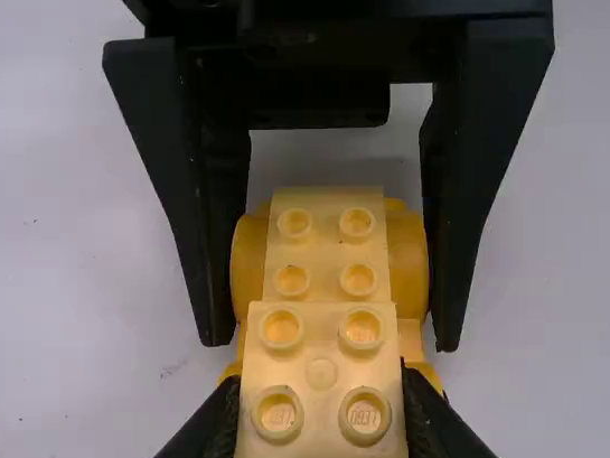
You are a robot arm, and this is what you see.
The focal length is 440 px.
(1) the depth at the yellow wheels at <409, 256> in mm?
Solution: approx. 115 millimeters
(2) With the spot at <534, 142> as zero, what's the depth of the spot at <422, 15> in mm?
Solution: approx. -84 millimeters
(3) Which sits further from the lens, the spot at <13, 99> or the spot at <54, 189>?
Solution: the spot at <13, 99>
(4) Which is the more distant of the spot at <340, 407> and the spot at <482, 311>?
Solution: the spot at <482, 311>
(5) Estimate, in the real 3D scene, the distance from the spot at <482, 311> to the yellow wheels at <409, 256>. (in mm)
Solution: approx. 46 millimeters
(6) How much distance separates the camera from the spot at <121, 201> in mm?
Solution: approx. 177 millimeters
